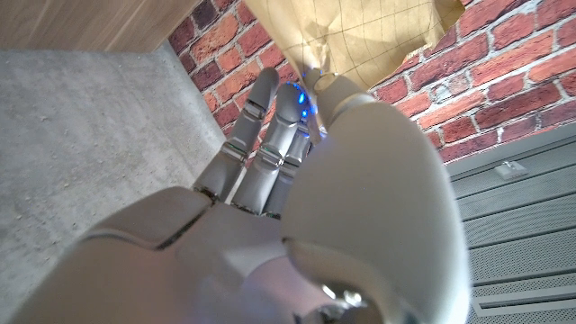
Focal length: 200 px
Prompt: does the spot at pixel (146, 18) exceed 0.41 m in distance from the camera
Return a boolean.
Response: true

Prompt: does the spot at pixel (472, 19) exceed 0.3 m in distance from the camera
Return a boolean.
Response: true

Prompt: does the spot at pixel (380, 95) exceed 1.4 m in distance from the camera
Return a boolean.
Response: false

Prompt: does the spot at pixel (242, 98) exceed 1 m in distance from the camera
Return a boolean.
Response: false

